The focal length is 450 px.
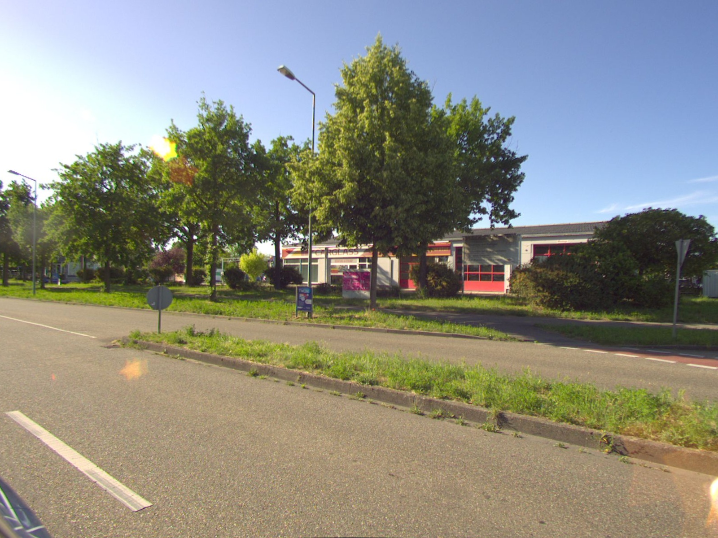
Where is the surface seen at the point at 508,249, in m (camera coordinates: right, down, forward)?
(7.77, -0.99, 23.39)

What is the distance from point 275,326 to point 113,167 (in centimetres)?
2132

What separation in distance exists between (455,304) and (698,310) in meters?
9.79

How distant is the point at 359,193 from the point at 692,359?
9.40 meters

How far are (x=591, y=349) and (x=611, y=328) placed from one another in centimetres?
392

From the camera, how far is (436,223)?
15.7 meters

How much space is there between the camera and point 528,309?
19.4 metres

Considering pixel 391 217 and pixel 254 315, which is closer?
pixel 391 217

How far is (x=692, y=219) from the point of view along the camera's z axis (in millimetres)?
20167

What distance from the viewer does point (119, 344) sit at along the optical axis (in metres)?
10.5

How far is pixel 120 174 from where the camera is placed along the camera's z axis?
96.1 ft

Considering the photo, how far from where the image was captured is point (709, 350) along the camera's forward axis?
11.6 meters

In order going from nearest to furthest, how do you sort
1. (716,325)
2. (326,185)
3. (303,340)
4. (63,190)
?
(303,340), (326,185), (716,325), (63,190)

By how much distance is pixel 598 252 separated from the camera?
20.6 metres

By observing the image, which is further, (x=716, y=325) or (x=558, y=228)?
(x=558, y=228)

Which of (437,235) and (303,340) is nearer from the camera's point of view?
(303,340)

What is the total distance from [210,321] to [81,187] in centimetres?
1664

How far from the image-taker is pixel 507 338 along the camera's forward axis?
42.8 ft

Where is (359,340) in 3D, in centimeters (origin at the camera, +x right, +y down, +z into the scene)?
(2, 190, 1219)

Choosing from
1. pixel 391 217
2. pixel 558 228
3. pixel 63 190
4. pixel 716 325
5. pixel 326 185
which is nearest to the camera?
pixel 391 217

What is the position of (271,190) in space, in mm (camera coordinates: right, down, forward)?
(-4574, -4000, 23366)

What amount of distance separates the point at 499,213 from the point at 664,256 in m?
7.77

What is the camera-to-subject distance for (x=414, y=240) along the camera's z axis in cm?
1452
